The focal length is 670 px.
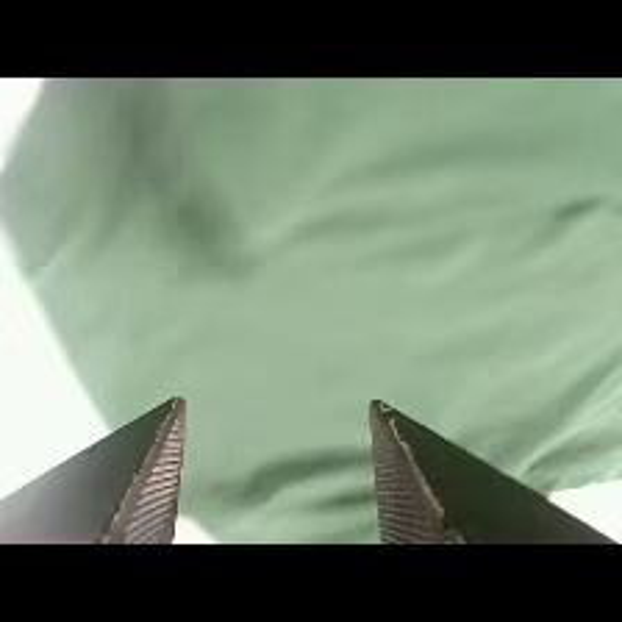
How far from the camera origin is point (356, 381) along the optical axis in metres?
0.31

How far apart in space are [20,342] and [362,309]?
136 mm

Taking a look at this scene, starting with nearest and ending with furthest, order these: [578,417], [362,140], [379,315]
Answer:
[362,140] < [379,315] < [578,417]

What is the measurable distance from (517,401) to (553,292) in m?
0.07

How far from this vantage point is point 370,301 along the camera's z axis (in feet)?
0.93

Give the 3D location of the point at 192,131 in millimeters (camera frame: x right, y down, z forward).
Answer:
(-31, -61, 212)

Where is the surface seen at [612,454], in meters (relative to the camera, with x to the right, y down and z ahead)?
(0.202, 0.083, 0.417)

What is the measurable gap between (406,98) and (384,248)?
61 millimetres

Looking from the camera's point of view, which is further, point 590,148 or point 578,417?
point 578,417

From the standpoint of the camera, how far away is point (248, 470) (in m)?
0.31

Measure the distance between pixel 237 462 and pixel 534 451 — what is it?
178 millimetres

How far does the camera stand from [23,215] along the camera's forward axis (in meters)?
0.21

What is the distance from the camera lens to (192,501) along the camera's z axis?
0.31 metres

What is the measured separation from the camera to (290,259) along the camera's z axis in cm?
25.6

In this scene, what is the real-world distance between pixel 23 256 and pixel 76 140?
42mm

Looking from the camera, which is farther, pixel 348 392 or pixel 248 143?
pixel 348 392

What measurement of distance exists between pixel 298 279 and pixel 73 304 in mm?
85

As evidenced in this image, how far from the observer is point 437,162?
25.3 cm

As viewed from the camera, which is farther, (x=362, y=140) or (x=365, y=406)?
(x=365, y=406)

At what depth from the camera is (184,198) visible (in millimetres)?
226

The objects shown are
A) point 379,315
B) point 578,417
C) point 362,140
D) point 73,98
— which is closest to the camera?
point 73,98

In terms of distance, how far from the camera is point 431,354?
1.037 ft

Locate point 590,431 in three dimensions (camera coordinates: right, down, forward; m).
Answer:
(0.178, 0.065, 0.395)
